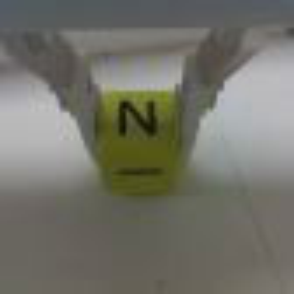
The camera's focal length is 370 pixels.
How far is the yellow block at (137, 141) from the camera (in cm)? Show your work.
True size ≈ 3.6 cm
Opposite edges: (99, 141), (176, 141)
Size in the image = 176 − 99 = 77 px
Distance from the camera = focal length × true size / size in the image = 370 × 3.6 / 77 = 17.3 cm
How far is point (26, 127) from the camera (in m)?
0.21
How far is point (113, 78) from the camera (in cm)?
23.4
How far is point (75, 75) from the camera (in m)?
0.15
